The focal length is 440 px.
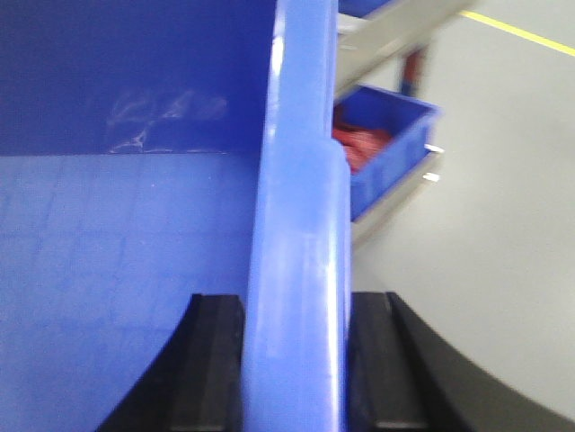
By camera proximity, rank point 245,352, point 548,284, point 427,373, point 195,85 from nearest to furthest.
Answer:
point 427,373
point 245,352
point 195,85
point 548,284

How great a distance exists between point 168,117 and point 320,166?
0.159 meters

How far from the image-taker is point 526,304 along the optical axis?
1066 mm

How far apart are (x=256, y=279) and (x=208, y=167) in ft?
0.710

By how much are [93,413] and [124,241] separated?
0.103m

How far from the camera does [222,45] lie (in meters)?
0.244

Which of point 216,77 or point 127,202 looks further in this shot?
point 127,202

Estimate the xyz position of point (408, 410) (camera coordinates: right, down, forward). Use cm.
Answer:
(2.1, 3.6, 7.6)

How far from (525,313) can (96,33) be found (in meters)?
1.106

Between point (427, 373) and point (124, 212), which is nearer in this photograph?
point (427, 373)

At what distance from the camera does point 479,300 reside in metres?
1.055

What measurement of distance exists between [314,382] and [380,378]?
15 millimetres

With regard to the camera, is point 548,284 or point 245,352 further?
point 548,284

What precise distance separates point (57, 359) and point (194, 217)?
117 mm

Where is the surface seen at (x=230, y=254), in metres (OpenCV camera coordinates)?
(-0.036, 0.034, 0.287)

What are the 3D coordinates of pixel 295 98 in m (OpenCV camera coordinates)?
(0.002, -0.029, 0.124)

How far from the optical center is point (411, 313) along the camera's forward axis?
0.099 metres

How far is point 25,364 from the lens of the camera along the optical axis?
0.892 ft

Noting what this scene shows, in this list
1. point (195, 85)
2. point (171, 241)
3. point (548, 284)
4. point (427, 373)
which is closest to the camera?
point (427, 373)

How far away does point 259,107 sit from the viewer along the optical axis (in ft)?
0.910

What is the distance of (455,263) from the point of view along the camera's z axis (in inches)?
41.86

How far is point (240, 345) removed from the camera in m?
0.098

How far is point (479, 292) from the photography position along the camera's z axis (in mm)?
1060
